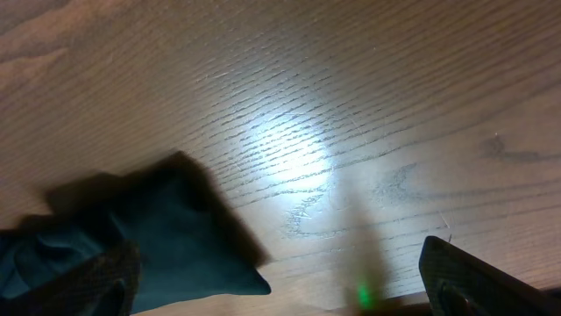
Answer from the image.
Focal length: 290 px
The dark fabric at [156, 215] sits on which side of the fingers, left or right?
Left
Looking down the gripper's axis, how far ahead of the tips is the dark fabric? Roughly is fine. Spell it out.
Eleven centimetres
